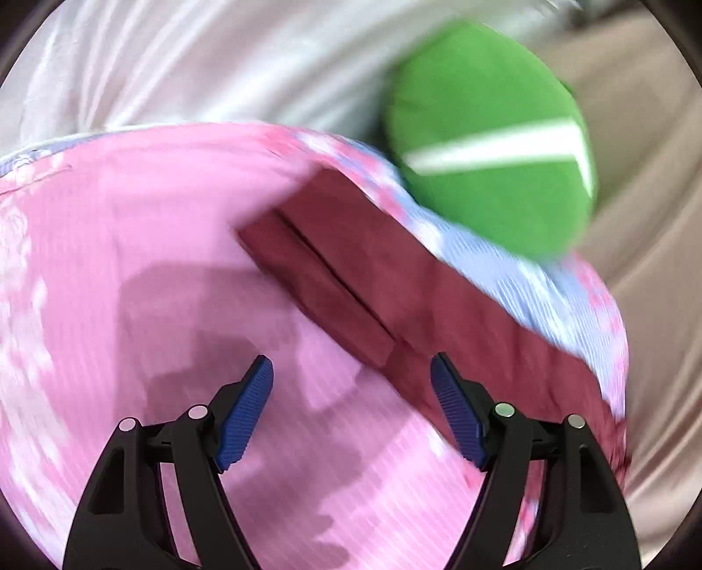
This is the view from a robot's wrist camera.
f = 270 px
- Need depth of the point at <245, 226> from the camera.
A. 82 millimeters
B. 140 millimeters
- B.
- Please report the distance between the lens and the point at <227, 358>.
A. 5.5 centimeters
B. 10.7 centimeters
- B.
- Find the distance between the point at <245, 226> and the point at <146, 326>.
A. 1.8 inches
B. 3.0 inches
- B.
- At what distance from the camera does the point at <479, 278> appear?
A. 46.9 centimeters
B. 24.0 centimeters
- B.
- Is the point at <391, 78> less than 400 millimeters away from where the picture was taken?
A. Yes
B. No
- A.
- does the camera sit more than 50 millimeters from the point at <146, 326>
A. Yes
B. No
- A.
